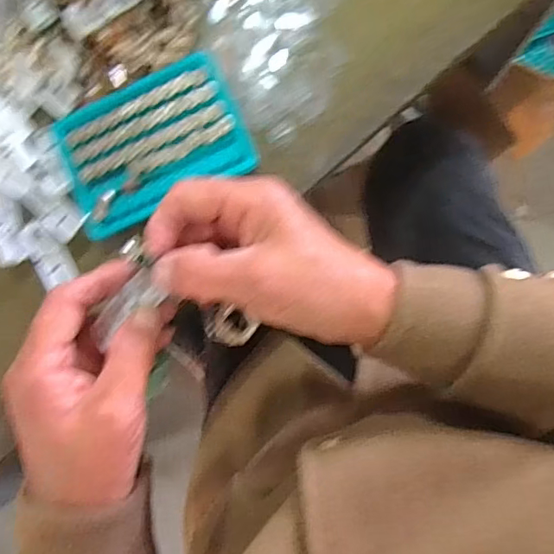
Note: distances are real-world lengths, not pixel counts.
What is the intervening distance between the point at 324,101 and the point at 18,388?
0.885 ft

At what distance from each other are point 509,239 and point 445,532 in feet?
0.883

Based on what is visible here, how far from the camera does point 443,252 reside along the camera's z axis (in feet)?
1.366

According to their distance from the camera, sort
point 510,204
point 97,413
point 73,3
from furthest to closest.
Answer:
1. point 510,204
2. point 73,3
3. point 97,413

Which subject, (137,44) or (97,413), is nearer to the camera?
(97,413)

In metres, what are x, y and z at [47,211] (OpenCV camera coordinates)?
(-0.168, -0.048, 0.365)

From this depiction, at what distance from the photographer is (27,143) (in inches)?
14.19

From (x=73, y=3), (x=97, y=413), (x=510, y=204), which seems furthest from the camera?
(x=510, y=204)

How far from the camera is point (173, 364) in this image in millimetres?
895

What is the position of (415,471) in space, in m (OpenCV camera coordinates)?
(0.066, 0.093, 0.249)

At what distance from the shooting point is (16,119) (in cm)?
35.6

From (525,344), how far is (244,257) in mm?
136

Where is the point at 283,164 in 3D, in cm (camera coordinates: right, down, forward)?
(0.4, -8.0, 36.0)

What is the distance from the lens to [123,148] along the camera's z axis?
35.8 centimetres

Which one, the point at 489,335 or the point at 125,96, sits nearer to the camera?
the point at 489,335

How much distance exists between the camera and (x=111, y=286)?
26.8 cm

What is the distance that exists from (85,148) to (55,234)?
0.215ft

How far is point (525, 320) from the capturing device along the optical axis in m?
0.241

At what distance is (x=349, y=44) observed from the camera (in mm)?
366

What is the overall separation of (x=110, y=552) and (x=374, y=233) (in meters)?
0.335

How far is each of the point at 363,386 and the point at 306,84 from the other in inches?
8.88

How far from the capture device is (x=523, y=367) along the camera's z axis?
244mm
